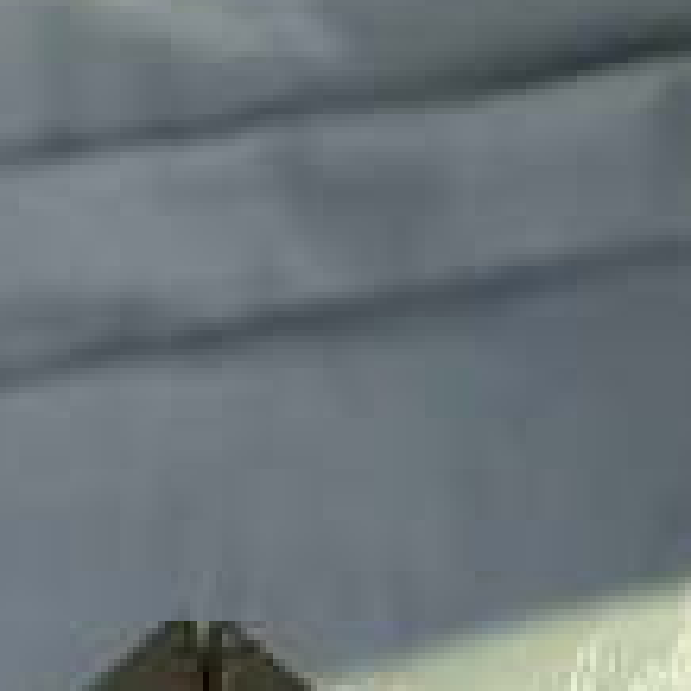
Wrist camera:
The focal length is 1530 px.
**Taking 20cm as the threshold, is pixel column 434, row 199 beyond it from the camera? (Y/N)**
Y

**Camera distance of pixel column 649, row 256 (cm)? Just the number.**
49.8

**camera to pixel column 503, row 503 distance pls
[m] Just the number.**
0.432

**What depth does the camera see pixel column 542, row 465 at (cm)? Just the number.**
44.7

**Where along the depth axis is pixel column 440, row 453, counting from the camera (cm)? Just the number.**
41.5

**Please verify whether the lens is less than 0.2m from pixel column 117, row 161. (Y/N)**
N

